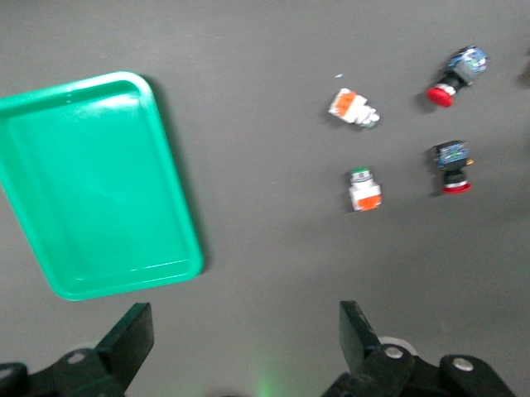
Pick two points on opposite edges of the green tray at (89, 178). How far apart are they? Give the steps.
Real size ≈ 33.3 cm
Edge pixels: (61, 85), (123, 291)
Size in the image = √((123 - 61)² + (291 - 85)²) = 215 px
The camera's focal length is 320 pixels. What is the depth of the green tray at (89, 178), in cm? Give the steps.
Depth = focal length × real size / size in the image = 320 × 33.3 / 215 = 49.6 cm
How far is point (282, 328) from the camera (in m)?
0.59
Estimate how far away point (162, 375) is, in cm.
62.8
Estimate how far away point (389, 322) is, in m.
0.59
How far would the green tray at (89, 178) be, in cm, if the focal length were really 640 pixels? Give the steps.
Depth = focal length × real size / size in the image = 640 × 33.3 / 215 = 99.1 cm
